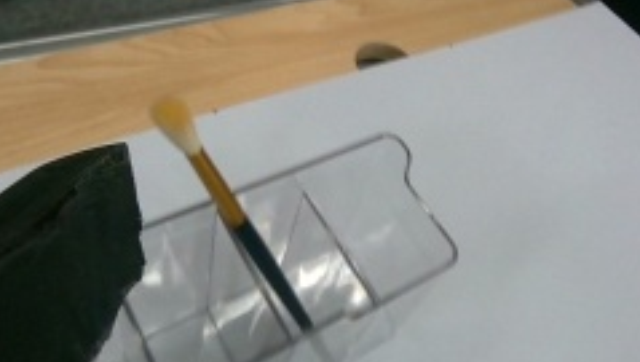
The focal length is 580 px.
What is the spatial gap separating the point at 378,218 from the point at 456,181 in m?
0.123

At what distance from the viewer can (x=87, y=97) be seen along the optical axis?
38.6 cm

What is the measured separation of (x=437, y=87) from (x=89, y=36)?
1.022m

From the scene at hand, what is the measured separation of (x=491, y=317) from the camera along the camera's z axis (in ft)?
1.072

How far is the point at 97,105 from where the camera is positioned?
1.261 ft

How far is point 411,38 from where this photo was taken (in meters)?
0.481

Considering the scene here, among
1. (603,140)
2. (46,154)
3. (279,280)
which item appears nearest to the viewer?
(279,280)

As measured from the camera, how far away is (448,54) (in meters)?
0.449

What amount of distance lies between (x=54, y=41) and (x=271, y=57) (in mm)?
946

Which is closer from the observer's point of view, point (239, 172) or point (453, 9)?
point (239, 172)

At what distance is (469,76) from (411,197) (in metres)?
0.215

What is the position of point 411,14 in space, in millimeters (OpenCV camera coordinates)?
(80, -146, 499)

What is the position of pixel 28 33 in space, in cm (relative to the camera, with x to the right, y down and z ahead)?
(-59.4, -30.3, 122.4)

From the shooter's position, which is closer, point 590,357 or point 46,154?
point 590,357

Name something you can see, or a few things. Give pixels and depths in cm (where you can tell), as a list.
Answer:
- clear plastic organizer (365, 229)
- brush (234, 213): 21.6 cm

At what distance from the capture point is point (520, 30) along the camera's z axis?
48.6 centimetres

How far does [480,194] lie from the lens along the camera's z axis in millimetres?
376

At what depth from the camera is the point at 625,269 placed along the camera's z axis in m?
0.363
